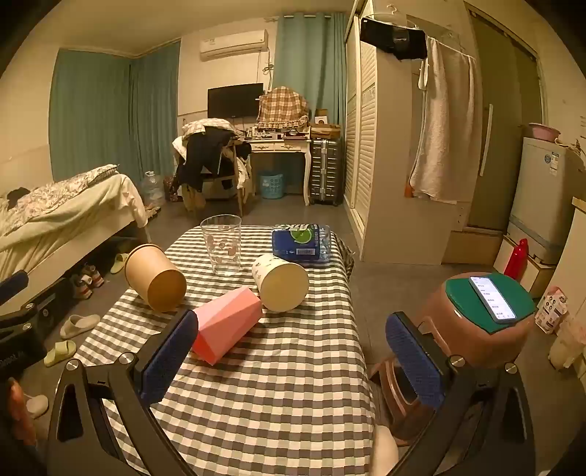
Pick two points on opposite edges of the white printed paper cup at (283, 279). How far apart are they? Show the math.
True span ~ 6.9 cm
Edge pixels: (257, 288), (307, 272)
Span in pixels = sqrt((307 - 257)**2 + (288 - 272)**2) = 52 px
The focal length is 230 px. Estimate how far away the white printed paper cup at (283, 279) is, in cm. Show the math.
Distance from the camera = focal length * true span / span in pixels = 230 * 6.9 / 52 = 30.5 cm
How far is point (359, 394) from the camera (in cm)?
19.0
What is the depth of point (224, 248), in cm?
36.4
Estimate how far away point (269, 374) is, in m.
0.215
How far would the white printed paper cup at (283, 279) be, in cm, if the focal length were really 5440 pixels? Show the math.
Distance from the camera = focal length * true span / span in pixels = 5440 * 6.9 / 52 = 721.8 cm
